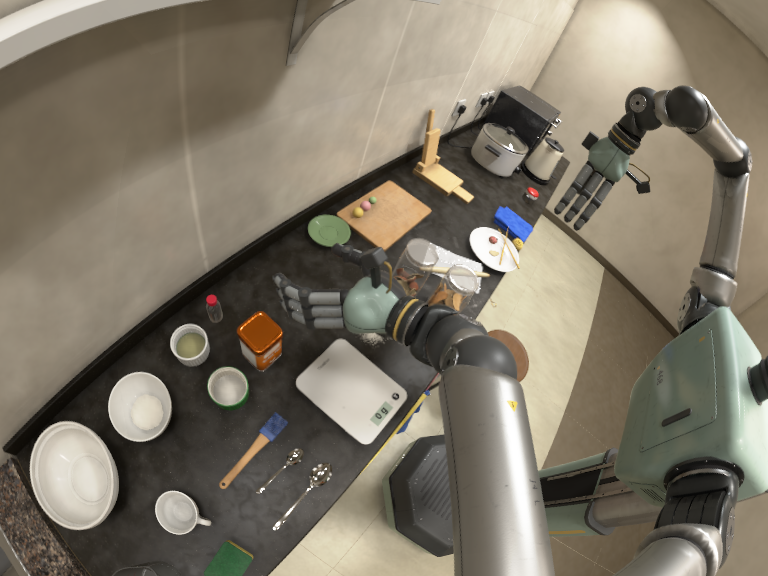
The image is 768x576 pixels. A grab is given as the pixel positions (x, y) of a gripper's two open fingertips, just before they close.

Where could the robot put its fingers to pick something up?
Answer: [[177, 364], [212, 351]]

